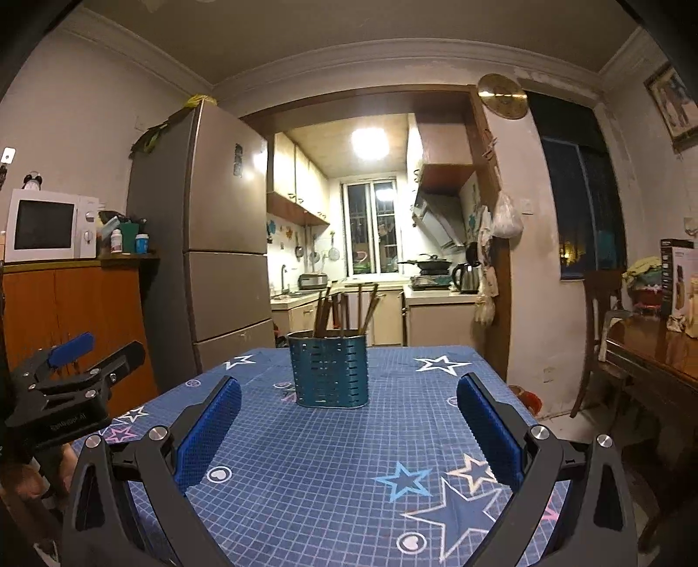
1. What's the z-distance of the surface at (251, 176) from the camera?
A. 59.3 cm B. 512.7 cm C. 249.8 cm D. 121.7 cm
D
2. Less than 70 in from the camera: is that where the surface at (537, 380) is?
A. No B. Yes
B
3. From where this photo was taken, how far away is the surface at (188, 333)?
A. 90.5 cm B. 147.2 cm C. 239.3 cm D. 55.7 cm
A
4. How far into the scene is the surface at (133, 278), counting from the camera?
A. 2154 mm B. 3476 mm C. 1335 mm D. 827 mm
D
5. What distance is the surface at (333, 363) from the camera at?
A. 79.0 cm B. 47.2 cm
B
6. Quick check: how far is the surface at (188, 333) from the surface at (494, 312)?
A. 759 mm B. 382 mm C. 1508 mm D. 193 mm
C
